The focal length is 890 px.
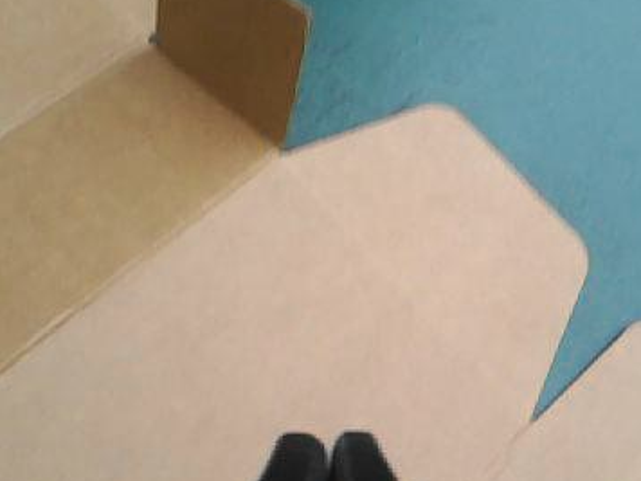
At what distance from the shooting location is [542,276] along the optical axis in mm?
470

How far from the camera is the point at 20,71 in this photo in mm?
444

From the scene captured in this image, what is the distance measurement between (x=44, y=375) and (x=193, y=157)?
0.426 feet

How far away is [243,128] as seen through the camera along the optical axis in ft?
1.512

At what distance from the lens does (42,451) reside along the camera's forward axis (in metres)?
0.380

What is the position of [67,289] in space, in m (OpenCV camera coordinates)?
(-0.117, 0.022, 0.409)

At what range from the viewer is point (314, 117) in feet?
1.553

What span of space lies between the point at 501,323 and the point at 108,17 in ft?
0.845

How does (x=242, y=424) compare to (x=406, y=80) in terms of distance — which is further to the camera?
(x=406, y=80)

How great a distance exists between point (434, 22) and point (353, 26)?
4.9cm

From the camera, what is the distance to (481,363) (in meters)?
0.444

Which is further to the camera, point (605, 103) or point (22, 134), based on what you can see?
point (605, 103)

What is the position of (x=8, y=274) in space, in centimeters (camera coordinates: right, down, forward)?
(-14.2, 1.6, 40.5)

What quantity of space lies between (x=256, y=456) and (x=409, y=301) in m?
0.110

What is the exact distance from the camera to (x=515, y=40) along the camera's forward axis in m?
0.523

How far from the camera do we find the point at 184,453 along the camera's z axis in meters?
0.393

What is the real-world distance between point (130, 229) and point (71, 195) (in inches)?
1.28

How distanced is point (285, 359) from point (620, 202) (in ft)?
0.700

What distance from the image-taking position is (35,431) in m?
0.383

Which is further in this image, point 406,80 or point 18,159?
point 406,80

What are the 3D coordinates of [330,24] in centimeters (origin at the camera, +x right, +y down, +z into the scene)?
(0.5, -12.0, 49.7)
